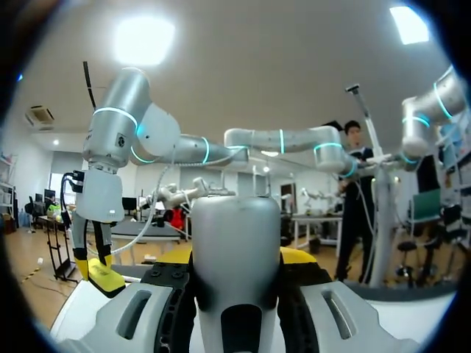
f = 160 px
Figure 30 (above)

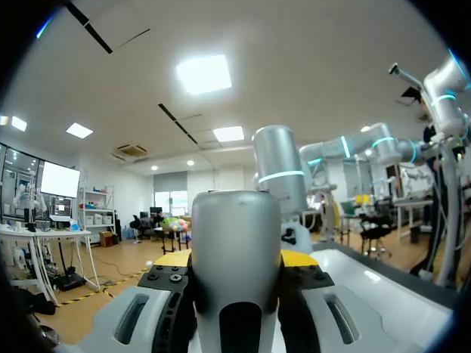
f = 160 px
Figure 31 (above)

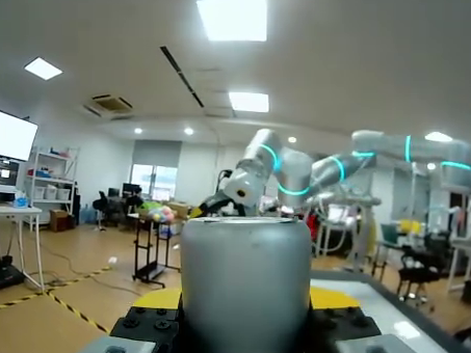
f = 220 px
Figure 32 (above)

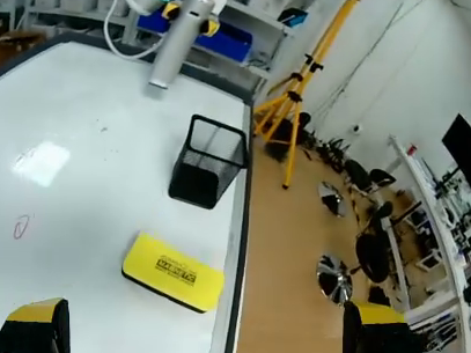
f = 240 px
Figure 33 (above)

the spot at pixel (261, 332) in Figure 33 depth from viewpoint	3.3 feet
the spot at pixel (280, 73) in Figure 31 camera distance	5.8 feet
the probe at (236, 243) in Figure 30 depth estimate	0.2 feet
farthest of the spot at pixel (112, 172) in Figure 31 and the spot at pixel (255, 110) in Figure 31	the spot at pixel (112, 172) in Figure 31
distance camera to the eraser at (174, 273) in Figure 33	0.8 feet
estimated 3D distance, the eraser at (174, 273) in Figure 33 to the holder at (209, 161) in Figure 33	0.4 feet
